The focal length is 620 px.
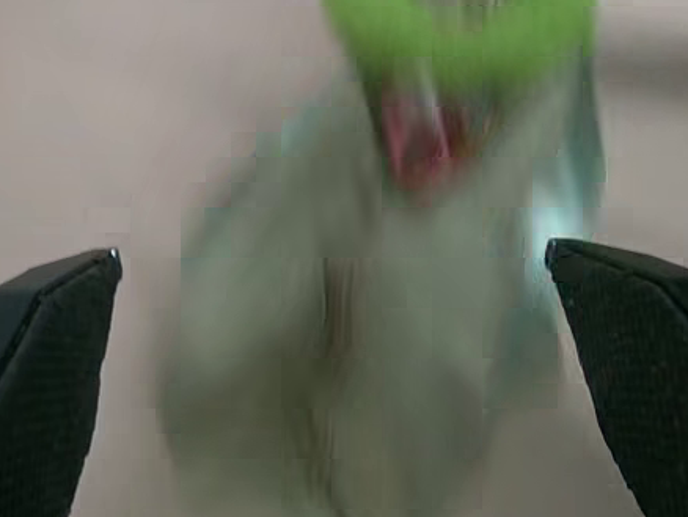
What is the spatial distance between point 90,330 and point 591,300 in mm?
72

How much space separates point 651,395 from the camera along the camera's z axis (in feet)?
0.260

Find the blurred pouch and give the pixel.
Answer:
(391, 311)

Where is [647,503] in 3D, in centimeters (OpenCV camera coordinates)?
(3.8, 3.0, 8.1)

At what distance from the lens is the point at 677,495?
0.075 meters

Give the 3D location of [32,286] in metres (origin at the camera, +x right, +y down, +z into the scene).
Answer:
(-0.039, 0.004, 0.075)

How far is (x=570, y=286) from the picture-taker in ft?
0.334

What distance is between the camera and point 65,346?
0.246 feet

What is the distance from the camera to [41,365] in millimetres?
68

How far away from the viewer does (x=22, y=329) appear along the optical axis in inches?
2.65

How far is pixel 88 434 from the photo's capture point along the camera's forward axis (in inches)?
3.26

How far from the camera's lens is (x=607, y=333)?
9.0 cm
